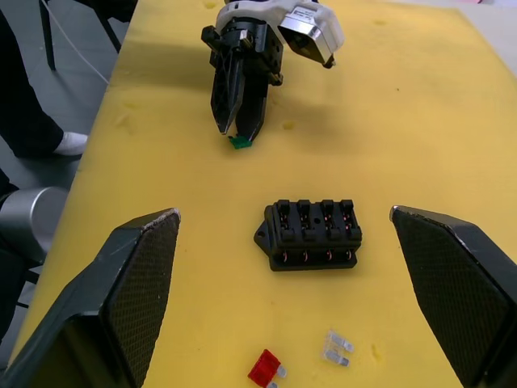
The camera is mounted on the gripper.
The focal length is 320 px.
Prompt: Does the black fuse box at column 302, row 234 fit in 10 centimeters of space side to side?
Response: yes

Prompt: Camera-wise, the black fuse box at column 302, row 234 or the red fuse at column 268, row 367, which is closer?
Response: the red fuse

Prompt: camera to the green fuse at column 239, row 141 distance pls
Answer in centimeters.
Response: 29.0 centimeters

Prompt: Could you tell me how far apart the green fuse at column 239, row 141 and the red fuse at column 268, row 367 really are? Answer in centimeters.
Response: 18.4 centimeters

